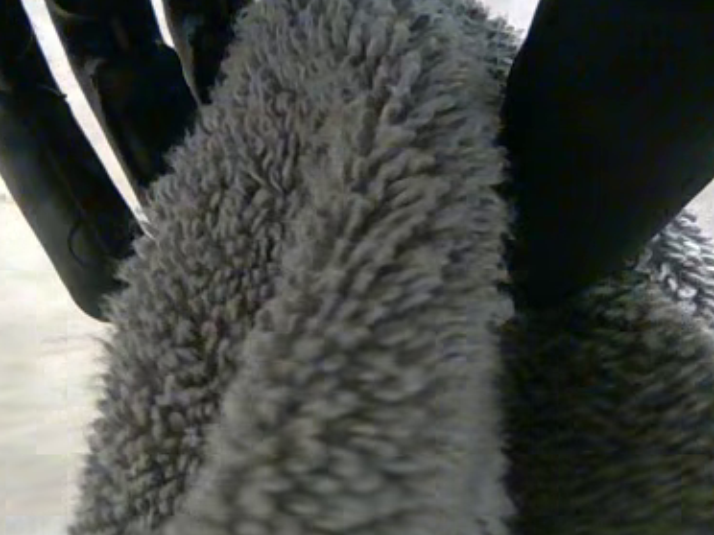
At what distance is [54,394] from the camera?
576mm

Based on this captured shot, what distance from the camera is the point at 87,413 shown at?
57.5 centimetres

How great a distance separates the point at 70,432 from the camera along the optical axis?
22.27 inches

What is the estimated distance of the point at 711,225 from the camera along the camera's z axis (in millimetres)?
866

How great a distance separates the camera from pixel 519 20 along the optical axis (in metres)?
0.938
